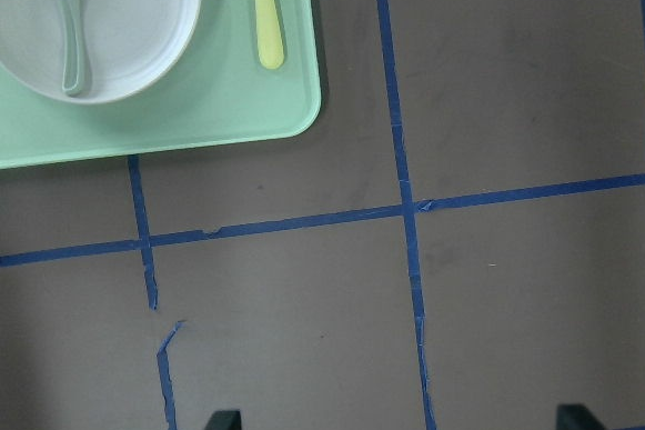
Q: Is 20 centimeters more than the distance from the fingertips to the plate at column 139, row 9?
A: No.
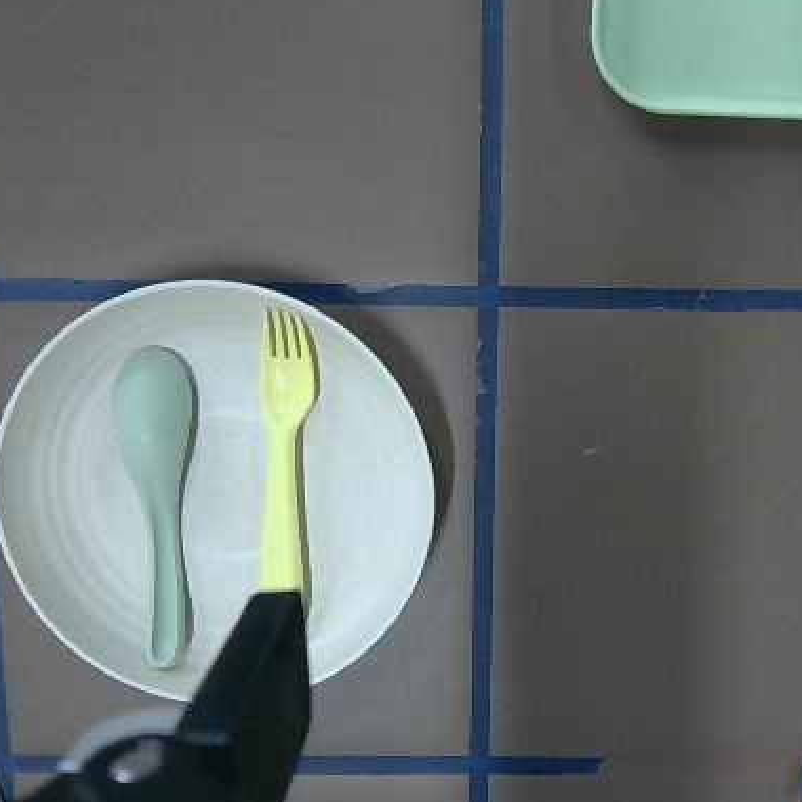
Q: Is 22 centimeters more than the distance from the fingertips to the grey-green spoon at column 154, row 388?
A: No.
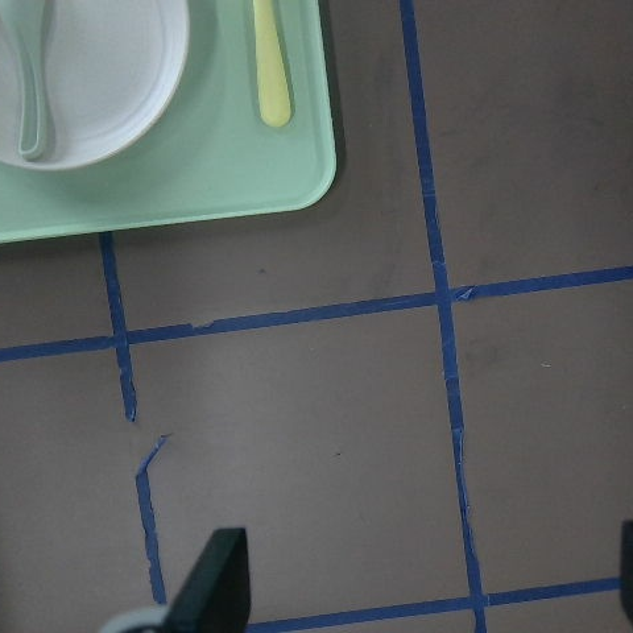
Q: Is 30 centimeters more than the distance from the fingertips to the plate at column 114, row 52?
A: No.
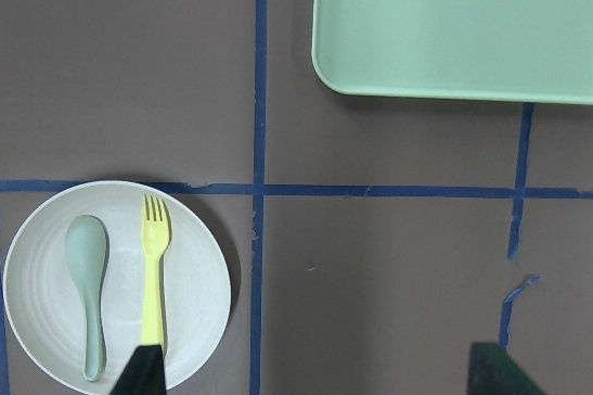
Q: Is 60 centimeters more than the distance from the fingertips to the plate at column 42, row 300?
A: Yes.
